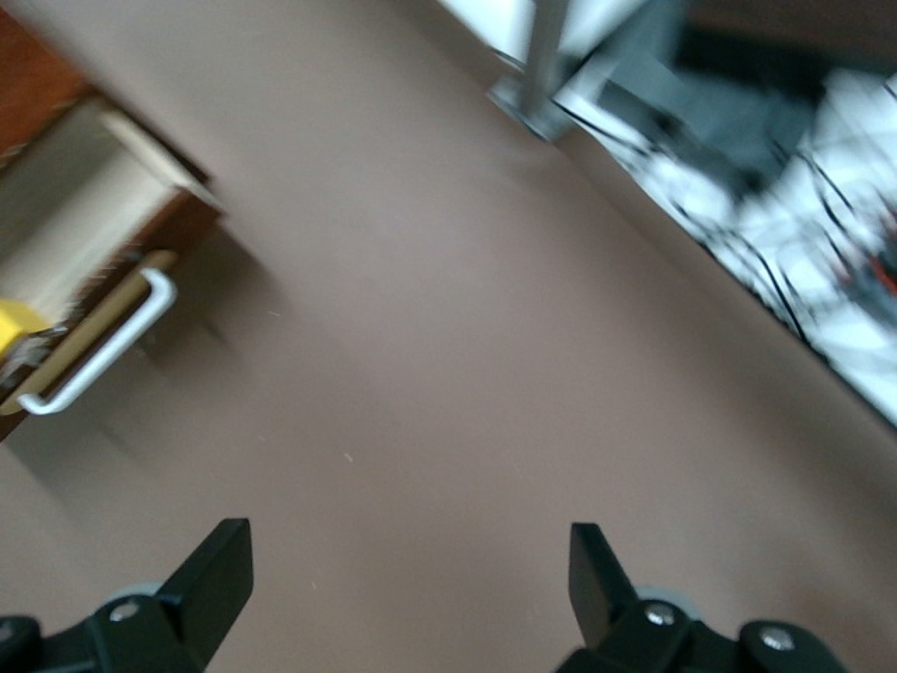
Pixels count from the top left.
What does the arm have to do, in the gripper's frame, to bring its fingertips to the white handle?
24 centimeters left, 7 centimeters up, 32 centimeters forward.

